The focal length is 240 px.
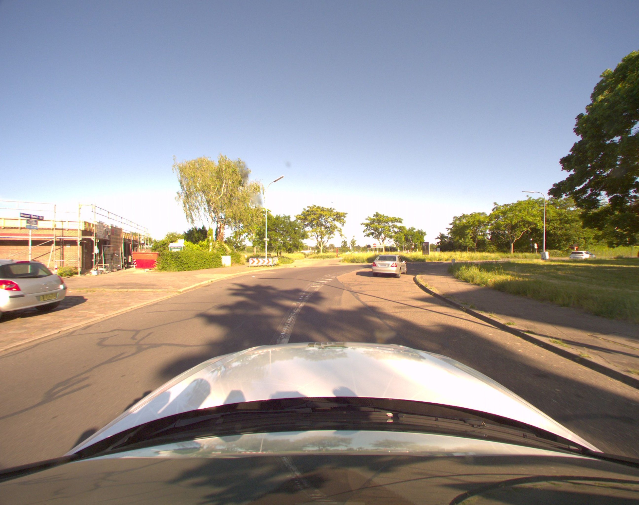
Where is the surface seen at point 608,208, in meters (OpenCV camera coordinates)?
(19.55, -2.87, 16.46)

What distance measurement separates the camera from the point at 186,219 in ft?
93.3

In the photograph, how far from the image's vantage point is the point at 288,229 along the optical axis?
30361mm

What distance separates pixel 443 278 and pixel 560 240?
54.3 metres

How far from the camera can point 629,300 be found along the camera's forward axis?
17.2ft

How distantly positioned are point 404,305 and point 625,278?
37.1 ft

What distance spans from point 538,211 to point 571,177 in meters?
36.8

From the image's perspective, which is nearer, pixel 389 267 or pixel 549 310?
pixel 549 310

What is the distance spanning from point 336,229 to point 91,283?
45.7 metres

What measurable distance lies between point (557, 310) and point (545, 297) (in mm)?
1318

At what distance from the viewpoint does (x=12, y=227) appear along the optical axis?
47.7ft

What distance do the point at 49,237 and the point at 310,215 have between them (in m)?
40.3

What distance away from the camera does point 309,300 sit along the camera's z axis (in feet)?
25.2

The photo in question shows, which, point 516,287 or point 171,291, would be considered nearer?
point 516,287

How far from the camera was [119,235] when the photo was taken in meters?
20.1

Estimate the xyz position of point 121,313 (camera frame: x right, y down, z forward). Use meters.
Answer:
(-5.56, 1.69, 6.56)

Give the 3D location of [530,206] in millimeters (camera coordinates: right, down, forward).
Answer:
(40778, -8798, 47260)

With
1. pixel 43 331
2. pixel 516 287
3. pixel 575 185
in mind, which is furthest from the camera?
pixel 575 185

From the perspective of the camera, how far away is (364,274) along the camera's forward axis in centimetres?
1615

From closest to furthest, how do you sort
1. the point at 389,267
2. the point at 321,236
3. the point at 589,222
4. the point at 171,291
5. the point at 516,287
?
the point at 516,287 → the point at 171,291 → the point at 389,267 → the point at 589,222 → the point at 321,236

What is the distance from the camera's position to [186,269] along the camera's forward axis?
18.9 meters

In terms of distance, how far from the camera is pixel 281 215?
3341 cm

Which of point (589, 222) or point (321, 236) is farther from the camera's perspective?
point (321, 236)
